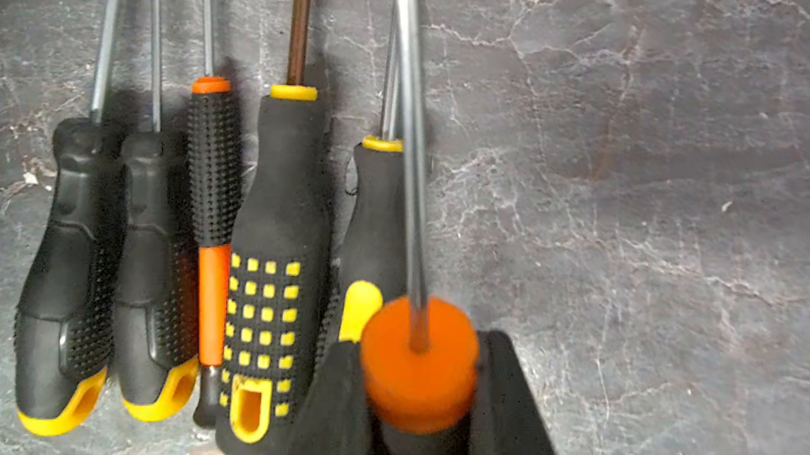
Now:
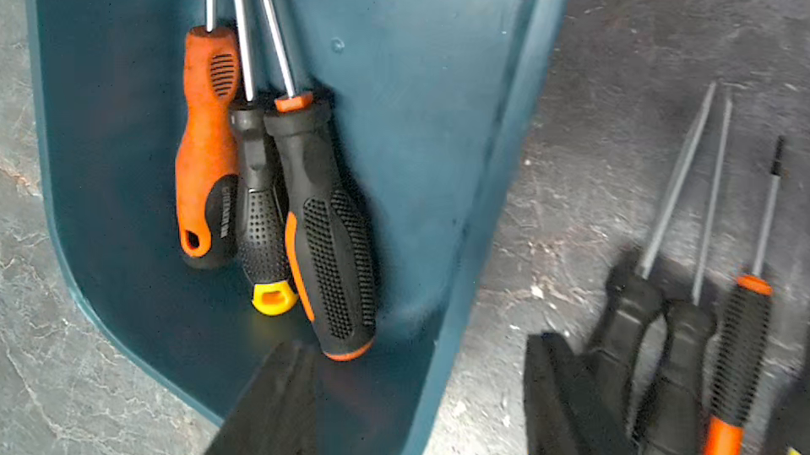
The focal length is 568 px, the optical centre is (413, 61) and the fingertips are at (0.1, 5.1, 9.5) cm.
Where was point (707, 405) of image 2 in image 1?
[188, 237]
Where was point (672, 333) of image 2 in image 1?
[131, 172]
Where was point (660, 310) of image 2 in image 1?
[116, 152]
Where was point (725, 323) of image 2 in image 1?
[188, 141]
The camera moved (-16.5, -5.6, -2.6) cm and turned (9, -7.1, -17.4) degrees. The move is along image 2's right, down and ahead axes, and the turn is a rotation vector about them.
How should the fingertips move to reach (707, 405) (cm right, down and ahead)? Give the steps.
Same point in image 1: (188, 237)
Lens distortion: small
With the camera's turn undone = (188, 237) rotated by (-9, 7.1, 17.4) degrees = (201, 261)
Disparity in x = 201 - 707 = -506 px
Pixels from centre = 201 - 413 = -212 px
Depth = (focal length × move right - pixels from centre × move ahead) / disparity = (568 × (-16.5) - (-212) × (-2.6)) / (-506) = (-9372 - 551.2) / (-506) = -9923.2 / (-506) = 19.6 cm
Right of the camera ≈ 10.2 cm
Down from the camera ≈ 11.1 cm
From the fingertips = (right, down, depth) - fingertips = (10.2, 11.1, 19.6) - (0.1, 5.1, 9.5) = (10.1, 6.0, 10.1) cm
Between the fingers? no
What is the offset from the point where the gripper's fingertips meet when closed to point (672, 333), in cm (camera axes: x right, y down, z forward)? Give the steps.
Same point in image 1: (131, 172)
Lens distortion: small
With the camera's turn undone = (131, 172) rotated by (-9, 7.1, 17.4) degrees = (174, 179)
Disparity in x = 174 - 672 = -498 px
Pixels from centre = 174 - 413 = -239 px
Depth = (focal length × move right - pixels from centre × move ahead) / disparity = (568 × (-16.5) - (-239) × (-2.6)) / (-498) = (-9372 - 621.4) / (-498) = -9993.4 / (-498) = 20.1 cm
Right of the camera ≈ 9.2 cm
Down from the camera ≈ 9.0 cm
From the fingertips = (right, down, depth) - fingertips = (9.2, 9.0, 20.1) - (0.1, 5.1, 9.5) = (9.1, 3.9, 10.6) cm
Between the fingers? no
